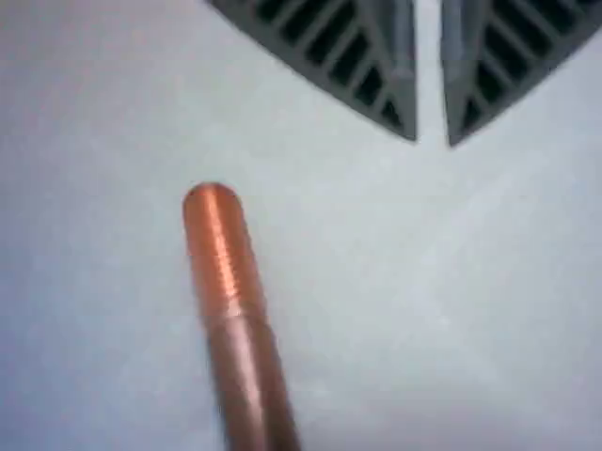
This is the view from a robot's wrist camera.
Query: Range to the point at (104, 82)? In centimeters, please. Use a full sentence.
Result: The distance from the camera to the point at (104, 82) is 15.0 cm.
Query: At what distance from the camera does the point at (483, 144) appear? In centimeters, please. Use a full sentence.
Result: The point at (483, 144) appears at a camera distance of 14.0 cm.
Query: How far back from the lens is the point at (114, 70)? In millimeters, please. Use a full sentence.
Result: From the lens, the point at (114, 70) is about 148 mm away.
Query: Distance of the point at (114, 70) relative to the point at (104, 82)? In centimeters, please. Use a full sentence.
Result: The direct distance between the point at (104, 82) and the point at (114, 70) works out to 0.6 cm.
